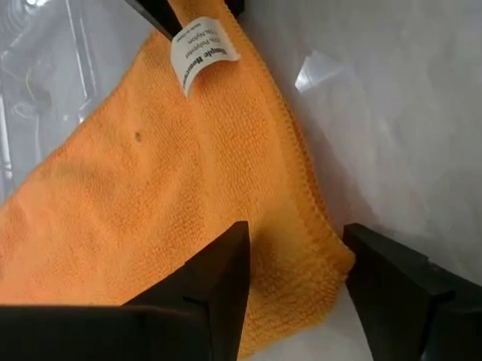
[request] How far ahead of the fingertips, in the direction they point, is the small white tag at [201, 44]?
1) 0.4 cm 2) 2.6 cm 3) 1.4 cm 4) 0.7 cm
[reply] 2
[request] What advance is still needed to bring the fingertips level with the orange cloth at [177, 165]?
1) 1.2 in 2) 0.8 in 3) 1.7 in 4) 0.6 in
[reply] 1
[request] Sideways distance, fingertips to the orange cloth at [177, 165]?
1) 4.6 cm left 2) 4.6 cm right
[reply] 1
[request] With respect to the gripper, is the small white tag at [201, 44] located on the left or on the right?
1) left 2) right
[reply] 1
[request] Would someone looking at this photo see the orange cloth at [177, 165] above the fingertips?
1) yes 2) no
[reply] 1
